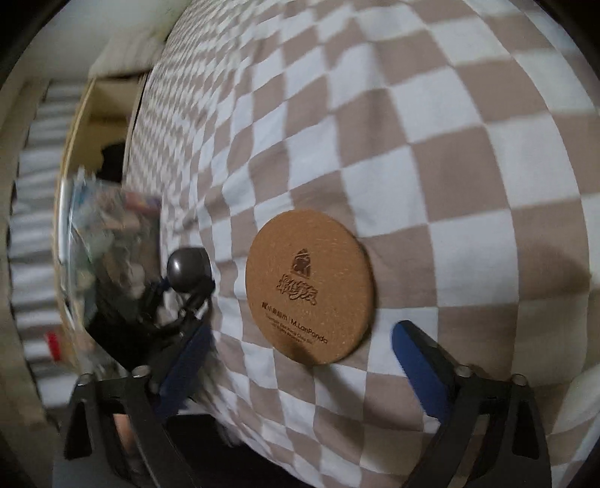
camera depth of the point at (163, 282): 26 cm
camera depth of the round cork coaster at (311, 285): 13 cm
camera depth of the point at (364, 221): 11 cm
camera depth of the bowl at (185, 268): 22 cm
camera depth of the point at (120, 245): 32 cm
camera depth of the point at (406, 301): 10 cm
